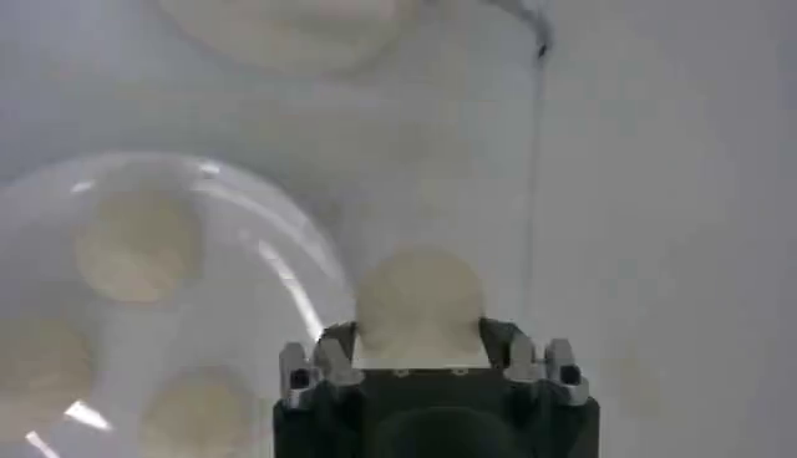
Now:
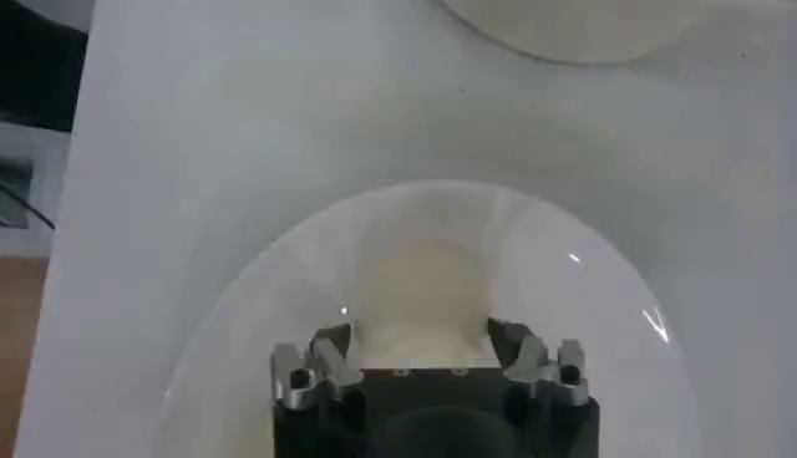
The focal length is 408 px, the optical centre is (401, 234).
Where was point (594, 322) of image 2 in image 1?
[283, 258]
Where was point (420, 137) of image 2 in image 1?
[150, 119]
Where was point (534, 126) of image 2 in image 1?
[250, 116]
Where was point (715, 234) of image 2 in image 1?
[394, 201]
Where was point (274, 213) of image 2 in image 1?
[10, 169]
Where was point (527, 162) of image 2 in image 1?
[242, 142]
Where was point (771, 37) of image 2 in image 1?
[444, 67]
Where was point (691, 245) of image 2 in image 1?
[375, 208]
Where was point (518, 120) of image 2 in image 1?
[237, 110]
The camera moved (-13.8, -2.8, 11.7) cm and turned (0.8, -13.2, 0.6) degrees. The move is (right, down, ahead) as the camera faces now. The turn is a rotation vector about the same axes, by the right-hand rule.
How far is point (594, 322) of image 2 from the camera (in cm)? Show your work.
Match in image 1: (283, 258)
Lens distortion: small
With the camera's turn undone = (283, 258) rotated by (-0.8, 13.2, -0.6) degrees = (380, 263)
Shift in x = 380 - 594 = -214 px
Pixels from centre = 380 - 401 = -21 px
Depth = (focal length · move right - pixels from centre · move ahead) / shift = (408 · (-13.8) - (-21) · 11.7) / (-214) = (-5630.4 - (-245.7)) / (-214) = -5384.7 / (-214) = 25.2 cm
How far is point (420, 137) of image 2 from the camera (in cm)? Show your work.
Match in image 1: (150, 119)
Lens distortion: small
With the camera's turn undone = (150, 119) rotated by (-0.8, 13.2, -0.6) degrees = (265, 138)
Shift in x = 265 - 420 = -155 px
Pixels from centre = 265 - 401 = -136 px
Depth = (focal length · move right - pixels from centre · move ahead) / shift = (408 · (-13.8) - (-136) · 11.7) / (-155) = (-5630.4 - (-1591.2)) / (-155) = -4039.2 / (-155) = 26.1 cm
